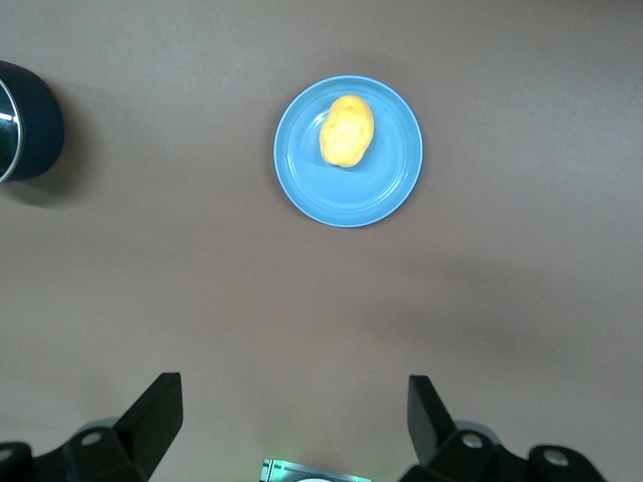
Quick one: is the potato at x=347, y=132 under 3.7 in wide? Yep
